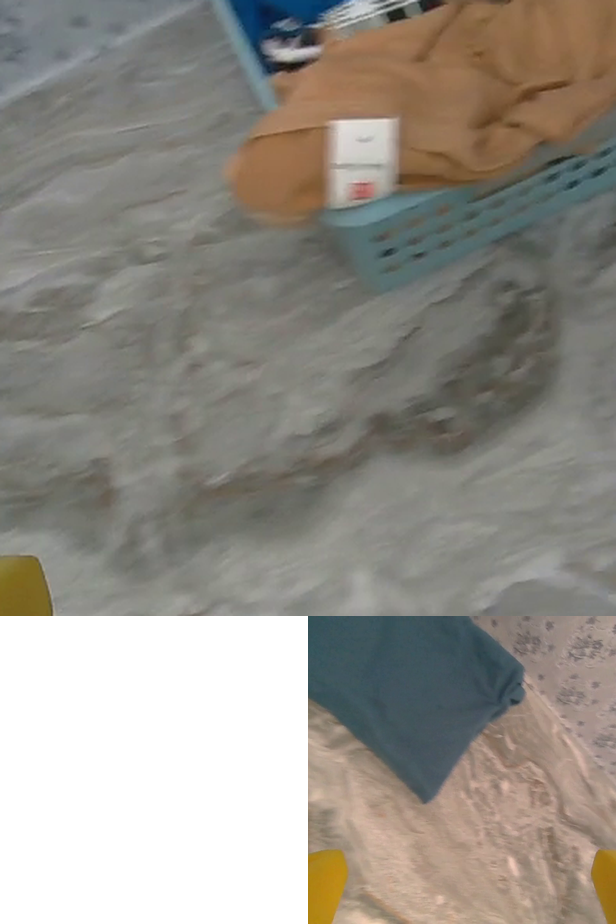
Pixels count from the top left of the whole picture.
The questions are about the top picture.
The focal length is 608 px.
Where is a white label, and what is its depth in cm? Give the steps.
Position in the image: (362, 162)
Opposite edges: (362, 118), (362, 204)
Size in pixels = 204 − 118 = 86 px
Physical size ≈ 3.3 cm
Distance from the camera = focal length × physical size ÷ size in pixels = 608 × 3.3 ÷ 86 = 23.3 cm
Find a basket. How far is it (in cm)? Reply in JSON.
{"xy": [539, 189], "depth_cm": 30.2}
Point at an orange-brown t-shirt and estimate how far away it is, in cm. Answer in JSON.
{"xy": [492, 89], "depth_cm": 25.5}
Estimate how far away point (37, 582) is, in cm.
9.2
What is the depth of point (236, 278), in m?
0.36
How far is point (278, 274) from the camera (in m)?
0.36
